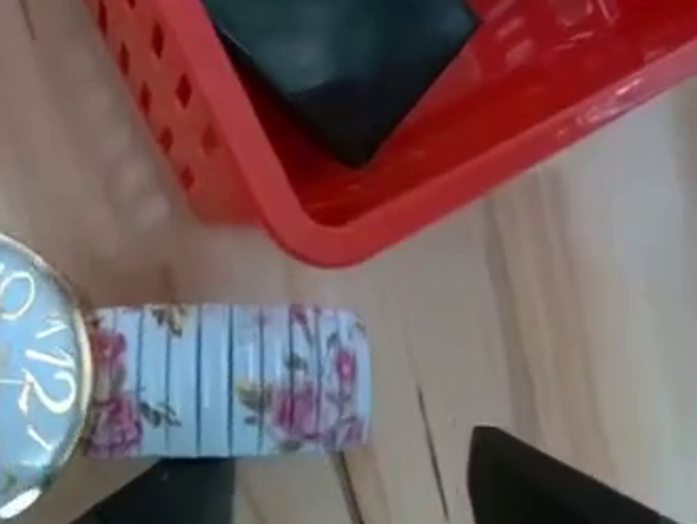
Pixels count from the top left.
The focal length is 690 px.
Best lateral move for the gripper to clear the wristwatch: right.
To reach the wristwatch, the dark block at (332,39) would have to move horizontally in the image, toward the left.
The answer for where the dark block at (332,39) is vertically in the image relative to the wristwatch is up.
